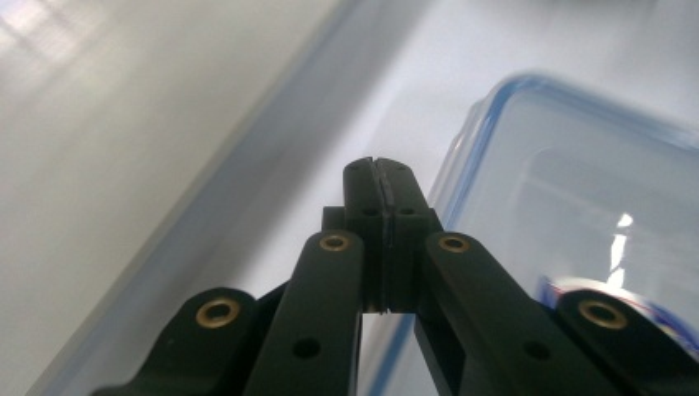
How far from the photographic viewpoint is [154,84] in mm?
179

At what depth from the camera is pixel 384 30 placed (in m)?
0.21

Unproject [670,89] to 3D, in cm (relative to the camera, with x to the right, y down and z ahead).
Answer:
(18.1, -6.1, 20.1)

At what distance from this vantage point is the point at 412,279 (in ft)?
0.28

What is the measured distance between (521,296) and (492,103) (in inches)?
6.11

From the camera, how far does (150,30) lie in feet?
0.62

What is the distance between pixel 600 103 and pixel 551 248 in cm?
9.0

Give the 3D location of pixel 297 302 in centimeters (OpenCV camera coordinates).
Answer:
(-0.9, 1.8, 6.1)

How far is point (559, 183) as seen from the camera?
7.07 inches

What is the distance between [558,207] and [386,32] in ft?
0.44

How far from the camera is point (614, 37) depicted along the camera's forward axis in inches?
8.29

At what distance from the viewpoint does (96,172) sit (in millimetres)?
165

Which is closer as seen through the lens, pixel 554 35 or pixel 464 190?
pixel 464 190

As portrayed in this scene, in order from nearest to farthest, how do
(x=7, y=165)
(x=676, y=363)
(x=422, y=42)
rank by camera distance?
(x=676, y=363)
(x=7, y=165)
(x=422, y=42)

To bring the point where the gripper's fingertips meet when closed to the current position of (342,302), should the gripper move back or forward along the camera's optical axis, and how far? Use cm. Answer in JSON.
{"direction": "back", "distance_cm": 4.7}

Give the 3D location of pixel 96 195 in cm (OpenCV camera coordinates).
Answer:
(-11.6, -0.1, 16.2)

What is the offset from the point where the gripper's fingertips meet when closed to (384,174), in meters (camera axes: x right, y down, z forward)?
(0.006, -0.003, 0.006)

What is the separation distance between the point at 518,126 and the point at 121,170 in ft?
0.65

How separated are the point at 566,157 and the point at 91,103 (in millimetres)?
241

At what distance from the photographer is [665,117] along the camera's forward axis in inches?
7.68

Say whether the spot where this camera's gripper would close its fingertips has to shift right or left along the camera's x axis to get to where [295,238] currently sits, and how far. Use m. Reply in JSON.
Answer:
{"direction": "left", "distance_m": 0.031}

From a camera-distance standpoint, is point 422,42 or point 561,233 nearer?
point 561,233

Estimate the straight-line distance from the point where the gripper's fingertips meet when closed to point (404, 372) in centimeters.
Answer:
6.6

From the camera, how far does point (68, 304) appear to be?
14.8 cm

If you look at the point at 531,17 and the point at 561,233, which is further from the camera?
the point at 531,17

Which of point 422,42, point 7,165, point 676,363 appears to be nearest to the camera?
point 676,363
